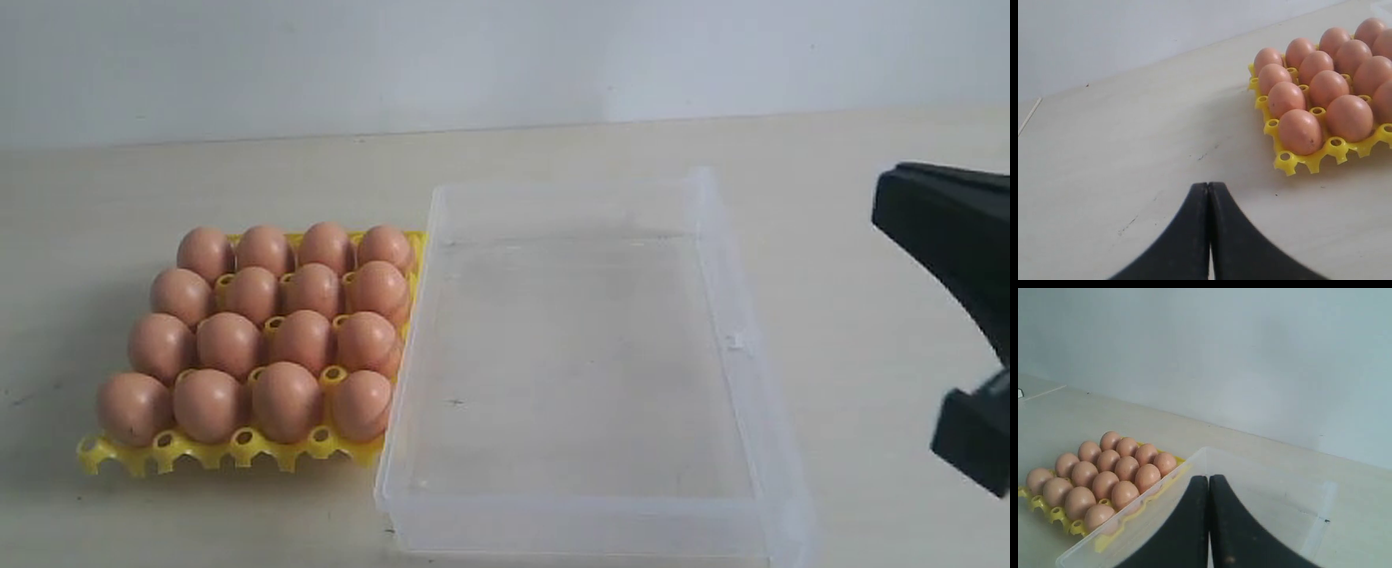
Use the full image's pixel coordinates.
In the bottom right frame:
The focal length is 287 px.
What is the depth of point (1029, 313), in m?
0.97
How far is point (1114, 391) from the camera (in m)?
0.93
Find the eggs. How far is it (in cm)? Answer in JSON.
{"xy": [1106, 475], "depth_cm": 45.9}
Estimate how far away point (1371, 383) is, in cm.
54.3
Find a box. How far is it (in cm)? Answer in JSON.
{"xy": [1310, 522], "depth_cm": 47.0}
